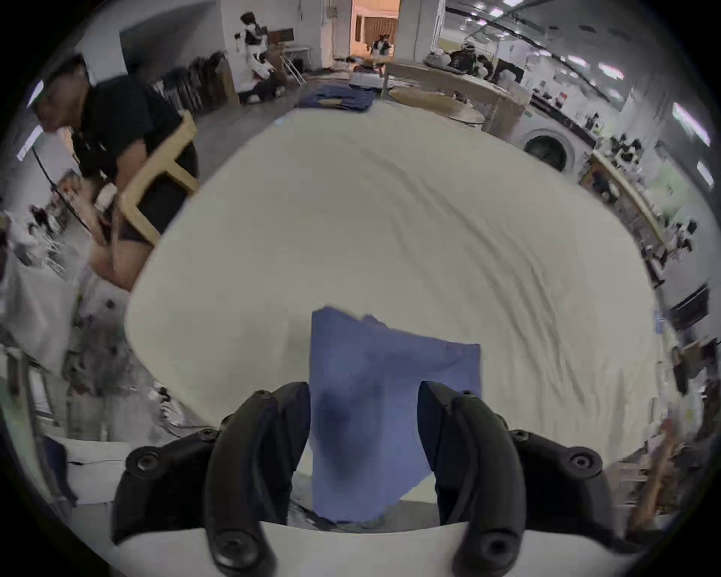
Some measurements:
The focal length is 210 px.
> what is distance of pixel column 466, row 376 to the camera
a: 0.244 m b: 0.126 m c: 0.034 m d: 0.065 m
a
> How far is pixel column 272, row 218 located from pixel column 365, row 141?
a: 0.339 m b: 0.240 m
a
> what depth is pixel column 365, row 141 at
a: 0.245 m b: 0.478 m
b
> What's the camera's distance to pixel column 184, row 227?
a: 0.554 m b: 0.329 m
b
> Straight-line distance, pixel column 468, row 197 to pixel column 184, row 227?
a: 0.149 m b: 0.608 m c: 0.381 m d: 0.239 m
b
